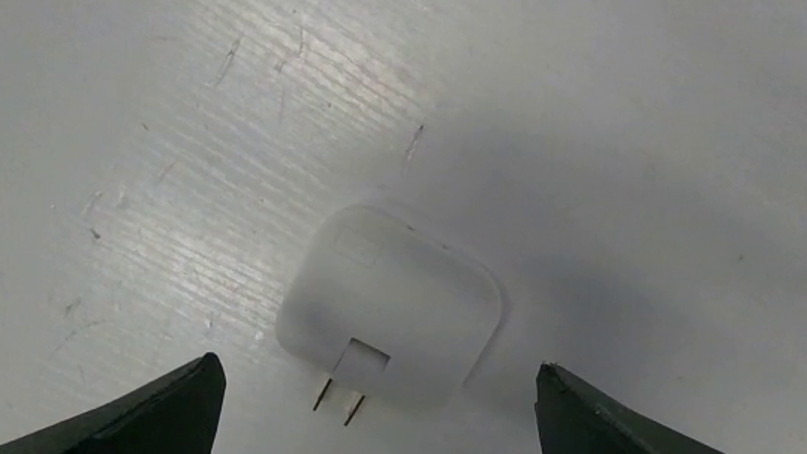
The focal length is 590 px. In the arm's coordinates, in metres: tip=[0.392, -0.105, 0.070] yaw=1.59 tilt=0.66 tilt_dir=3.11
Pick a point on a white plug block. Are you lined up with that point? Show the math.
White plug block: pixel (388, 309)
Where the gripper would land if lowered vertically: (378, 330)
Error right in the image ≈ 0.004 m
Error up in the image ≈ 0.007 m
Image right, in the arm's axes = (cos(yaw), sin(yaw)) = (cos(1.59), sin(1.59)) = (-0.019, 1.000)
Image up, in the arm's axes = (-sin(yaw), cos(yaw)) = (-1.000, -0.019)
Move = error right · image right + error up · image up = 0.004 · (-0.019, 1.000) + 0.007 · (-1.000, -0.019) = (-0.007, 0.004) m
Target = tip + move = (0.392, -0.105) + (-0.007, 0.004) = (0.385, -0.101) m
Distance to move = √((-0.007)² + 0.004²) = 0.008 m
Lined up (within 0.02 m)? 0.008 < 0.02, so yes
